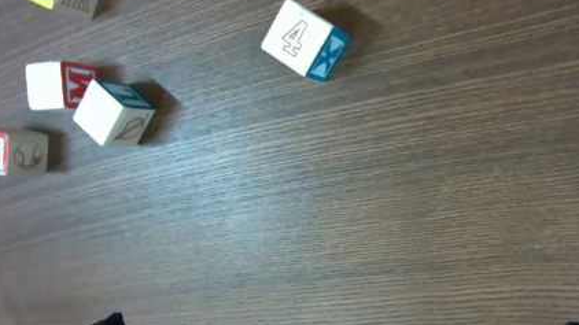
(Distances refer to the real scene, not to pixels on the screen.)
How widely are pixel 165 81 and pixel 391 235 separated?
0.581 feet

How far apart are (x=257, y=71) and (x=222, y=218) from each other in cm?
9.5

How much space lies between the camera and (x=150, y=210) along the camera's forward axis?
31.6 centimetres

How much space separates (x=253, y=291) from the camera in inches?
11.27

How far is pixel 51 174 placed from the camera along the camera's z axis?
35.1 cm

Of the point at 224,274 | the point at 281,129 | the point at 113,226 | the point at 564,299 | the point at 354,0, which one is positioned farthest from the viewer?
the point at 113,226

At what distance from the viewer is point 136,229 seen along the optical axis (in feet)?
1.055

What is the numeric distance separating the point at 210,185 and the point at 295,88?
85mm

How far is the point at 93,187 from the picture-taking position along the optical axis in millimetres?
335

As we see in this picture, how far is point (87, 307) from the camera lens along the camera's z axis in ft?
1.130

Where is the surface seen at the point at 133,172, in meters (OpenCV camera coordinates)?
(-0.105, 0.007, 0.319)

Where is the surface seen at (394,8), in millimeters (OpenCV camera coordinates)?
(58, -84, 241)

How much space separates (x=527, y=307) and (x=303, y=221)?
13.3 centimetres

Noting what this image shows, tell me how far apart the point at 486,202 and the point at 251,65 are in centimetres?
15.9

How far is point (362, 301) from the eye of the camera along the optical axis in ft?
0.842

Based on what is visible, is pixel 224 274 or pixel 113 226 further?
pixel 113 226

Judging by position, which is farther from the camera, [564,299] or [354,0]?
[354,0]

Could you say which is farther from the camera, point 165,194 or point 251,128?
point 165,194

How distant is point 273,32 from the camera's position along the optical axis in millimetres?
239

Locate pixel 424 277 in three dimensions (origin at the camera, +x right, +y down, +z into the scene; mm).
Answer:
(76, 65, 241)

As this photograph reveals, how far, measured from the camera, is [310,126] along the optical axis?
26.5 centimetres

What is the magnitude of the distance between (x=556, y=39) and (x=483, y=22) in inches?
1.44

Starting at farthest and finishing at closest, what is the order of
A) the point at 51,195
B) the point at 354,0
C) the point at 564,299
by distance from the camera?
the point at 51,195 → the point at 354,0 → the point at 564,299
